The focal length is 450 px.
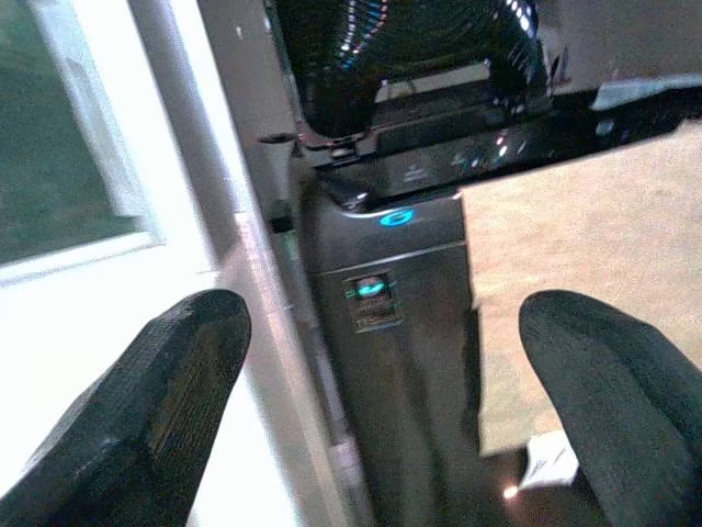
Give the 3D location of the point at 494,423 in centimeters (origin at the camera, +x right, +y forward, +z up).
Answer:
(15.8, 50.3, -18.6)

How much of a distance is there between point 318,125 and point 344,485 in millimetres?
583

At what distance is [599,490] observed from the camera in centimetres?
7.6

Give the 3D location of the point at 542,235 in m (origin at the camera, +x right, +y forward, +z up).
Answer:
(0.187, 0.444, 0.024)

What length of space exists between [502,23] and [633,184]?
472 millimetres

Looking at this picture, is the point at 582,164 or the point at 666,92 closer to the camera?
the point at 582,164

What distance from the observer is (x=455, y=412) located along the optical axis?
50.5 centimetres

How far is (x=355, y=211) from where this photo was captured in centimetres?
43.7

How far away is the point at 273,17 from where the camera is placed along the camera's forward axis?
2.444ft

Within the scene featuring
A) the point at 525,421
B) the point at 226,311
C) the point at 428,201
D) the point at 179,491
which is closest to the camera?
the point at 179,491

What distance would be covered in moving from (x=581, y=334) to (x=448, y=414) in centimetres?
46.2

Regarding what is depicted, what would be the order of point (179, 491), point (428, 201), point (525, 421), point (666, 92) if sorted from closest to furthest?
point (179, 491)
point (428, 201)
point (525, 421)
point (666, 92)

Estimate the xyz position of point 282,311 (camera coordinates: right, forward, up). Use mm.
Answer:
(-75, 456, -53)

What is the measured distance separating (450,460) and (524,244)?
0.902 feet

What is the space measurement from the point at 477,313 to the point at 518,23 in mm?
593

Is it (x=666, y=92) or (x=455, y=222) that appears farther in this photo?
(x=666, y=92)

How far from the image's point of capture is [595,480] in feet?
0.25

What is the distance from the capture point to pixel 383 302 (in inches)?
17.86

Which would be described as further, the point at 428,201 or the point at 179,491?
the point at 428,201

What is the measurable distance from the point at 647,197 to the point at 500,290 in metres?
0.18

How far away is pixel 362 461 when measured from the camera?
1.723 ft

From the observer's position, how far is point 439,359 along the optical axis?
47.7 centimetres

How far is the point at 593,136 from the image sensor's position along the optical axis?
2.380 ft
